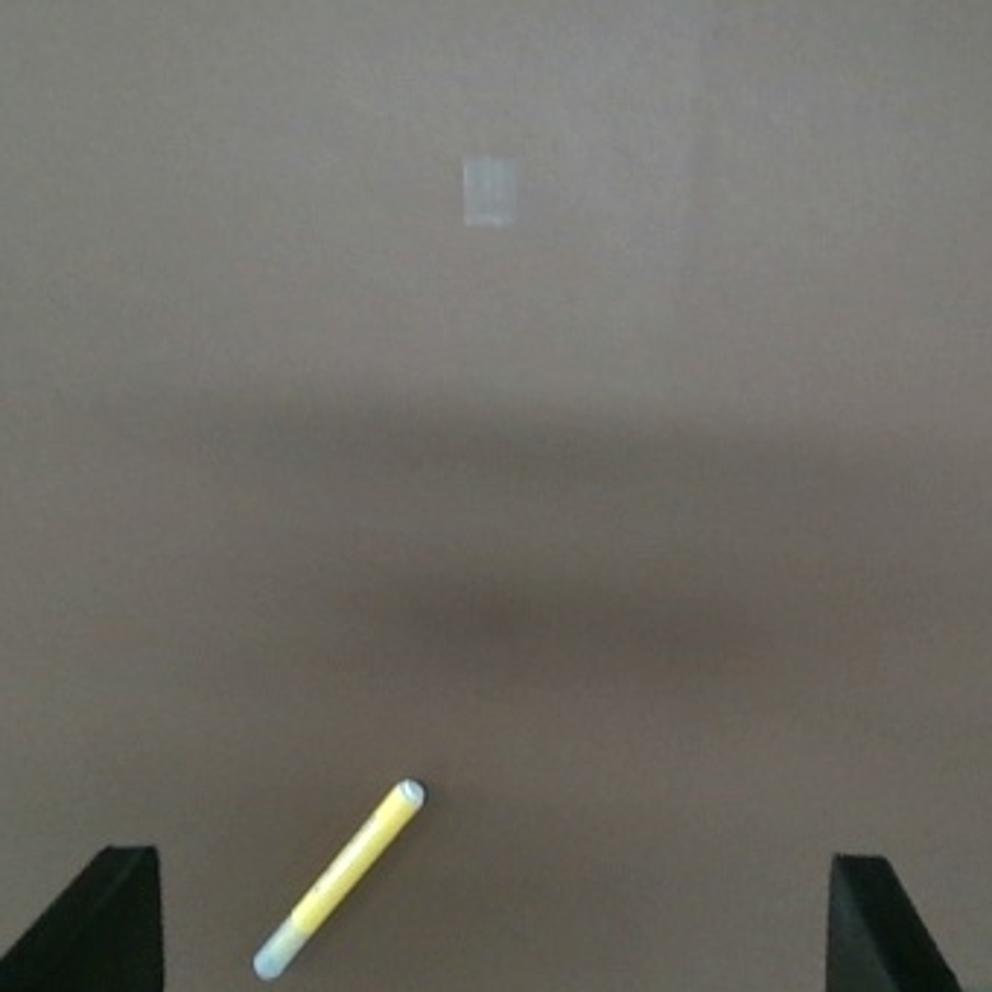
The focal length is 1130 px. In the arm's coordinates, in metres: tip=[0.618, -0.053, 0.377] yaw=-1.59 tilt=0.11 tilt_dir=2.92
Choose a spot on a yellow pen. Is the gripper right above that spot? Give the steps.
Yellow pen: at (401, 803)
Where the gripper would land: (565, 421)
Gap right in the image ≈ -0.086 m
Gap up in the image ≈ -0.191 m
Image right, in the arm's axes = (cos(yaw), sin(yaw)) = (cos(-1.59), sin(-1.59)) = (-0.019, -1.000)
Image up, in the arm's axes = (-sin(yaw), cos(yaw)) = (1.000, -0.019)
Move = gap right · image right + gap up · image up = -0.086 · (-0.019, -1.000) + (-0.191) · (1.000, -0.019) = (-0.189, 0.090) m
Target = tip + move = (0.618, -0.053) + (-0.189, 0.090) = (0.429, 0.037) m
Length of the move = √((-0.189)² + 0.090²) = 0.209 m
Lined up (within 0.02 m)? 0.209 ≥ 0.02, so no
